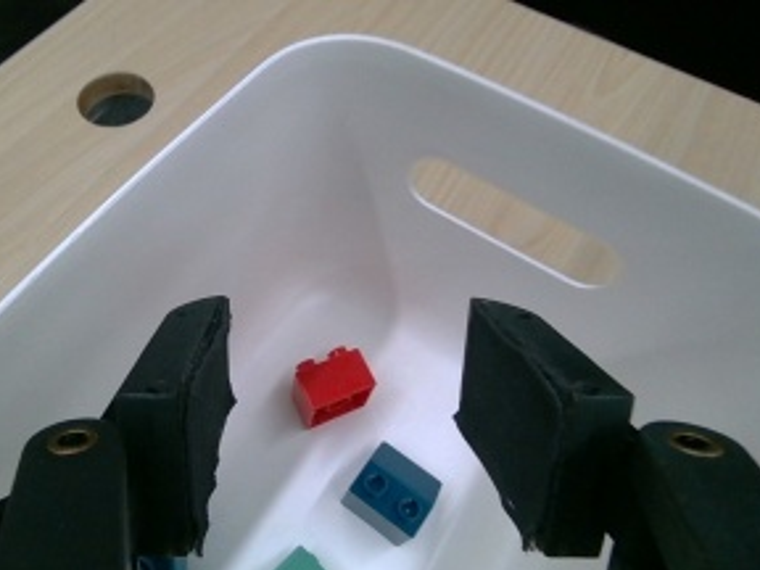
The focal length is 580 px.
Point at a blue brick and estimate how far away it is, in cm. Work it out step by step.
Position in the image: (391, 492)
Opposite edges: (359, 471), (426, 519)
Apparent span = √((426 − 359)² + (519 − 471)²) = 82 px
Real span ≈ 3.2 cm
Distance from the camera = focal length × real span / apparent span = 580 × 3.2 / 82 = 22.6 cm
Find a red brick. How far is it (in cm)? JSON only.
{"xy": [333, 383], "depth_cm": 25.2}
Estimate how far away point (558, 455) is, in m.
0.06
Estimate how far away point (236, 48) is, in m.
0.40
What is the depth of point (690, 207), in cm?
16.6
